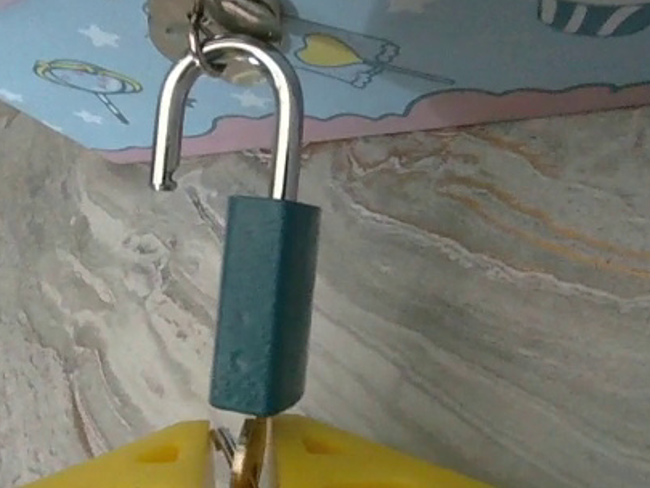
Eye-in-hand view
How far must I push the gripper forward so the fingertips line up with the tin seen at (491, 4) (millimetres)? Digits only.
13
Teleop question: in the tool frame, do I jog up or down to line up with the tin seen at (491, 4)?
up
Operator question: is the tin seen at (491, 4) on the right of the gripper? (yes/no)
Yes
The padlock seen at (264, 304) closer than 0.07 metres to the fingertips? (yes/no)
Yes
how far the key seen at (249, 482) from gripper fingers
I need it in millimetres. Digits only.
13
